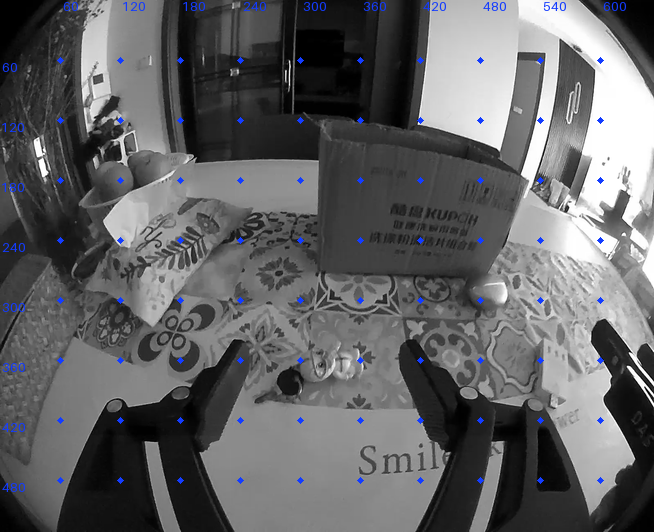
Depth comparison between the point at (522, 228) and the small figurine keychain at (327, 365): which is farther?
the point at (522, 228)
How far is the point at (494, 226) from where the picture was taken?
around 236mm
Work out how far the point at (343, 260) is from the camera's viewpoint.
around 274mm
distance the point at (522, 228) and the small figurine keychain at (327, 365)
around 546mm
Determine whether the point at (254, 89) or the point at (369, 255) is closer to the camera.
the point at (369, 255)
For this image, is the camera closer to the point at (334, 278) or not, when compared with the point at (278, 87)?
yes
